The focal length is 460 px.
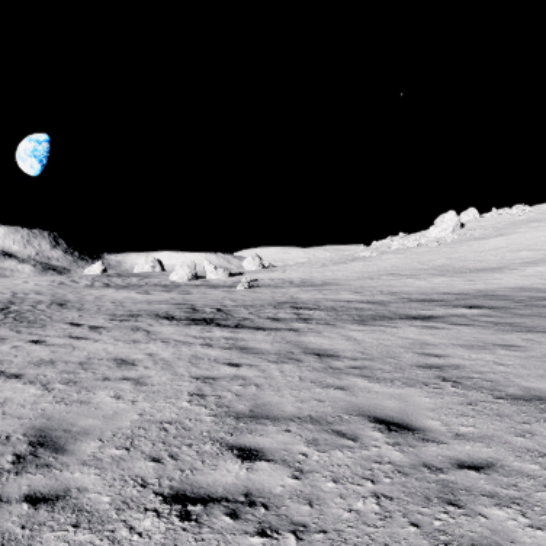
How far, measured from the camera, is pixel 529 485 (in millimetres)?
4232

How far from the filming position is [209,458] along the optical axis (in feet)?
16.2

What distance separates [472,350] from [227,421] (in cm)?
625

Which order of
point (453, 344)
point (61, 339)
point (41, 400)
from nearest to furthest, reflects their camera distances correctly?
point (41, 400), point (453, 344), point (61, 339)

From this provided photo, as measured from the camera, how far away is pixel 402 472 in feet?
14.9

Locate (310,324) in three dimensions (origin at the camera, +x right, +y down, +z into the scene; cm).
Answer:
(115, 162, 1430)

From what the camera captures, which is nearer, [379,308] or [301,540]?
[301,540]

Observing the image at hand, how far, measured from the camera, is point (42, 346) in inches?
460

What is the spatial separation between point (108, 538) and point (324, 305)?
16731mm

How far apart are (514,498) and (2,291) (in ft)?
137

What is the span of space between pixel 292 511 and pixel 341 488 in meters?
0.60

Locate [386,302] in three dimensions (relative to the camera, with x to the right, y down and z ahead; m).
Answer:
(4.97, 1.34, 20.16)

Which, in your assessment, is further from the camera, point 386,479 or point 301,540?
point 386,479

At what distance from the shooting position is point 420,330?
494 inches

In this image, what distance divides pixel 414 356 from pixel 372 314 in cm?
673

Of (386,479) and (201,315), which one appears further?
(201,315)

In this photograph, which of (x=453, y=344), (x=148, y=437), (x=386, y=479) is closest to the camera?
(x=386, y=479)

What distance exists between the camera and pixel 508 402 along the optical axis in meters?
6.51

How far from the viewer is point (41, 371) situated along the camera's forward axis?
9.05m

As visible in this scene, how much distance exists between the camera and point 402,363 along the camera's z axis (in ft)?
29.4

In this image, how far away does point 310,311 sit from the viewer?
1785cm

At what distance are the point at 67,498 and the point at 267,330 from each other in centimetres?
936

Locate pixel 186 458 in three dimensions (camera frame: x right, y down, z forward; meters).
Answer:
(-0.92, 1.98, 4.96)
